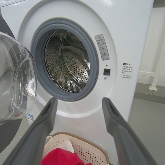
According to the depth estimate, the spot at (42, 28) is 17 in from the camera.
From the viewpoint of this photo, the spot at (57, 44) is 28 in away.
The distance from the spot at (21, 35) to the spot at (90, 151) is 24 in.
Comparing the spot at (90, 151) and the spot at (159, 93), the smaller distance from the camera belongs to the spot at (90, 151).
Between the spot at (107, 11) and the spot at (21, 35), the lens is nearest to the spot at (107, 11).
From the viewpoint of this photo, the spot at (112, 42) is 13 in away.
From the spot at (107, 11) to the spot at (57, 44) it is 19 in.
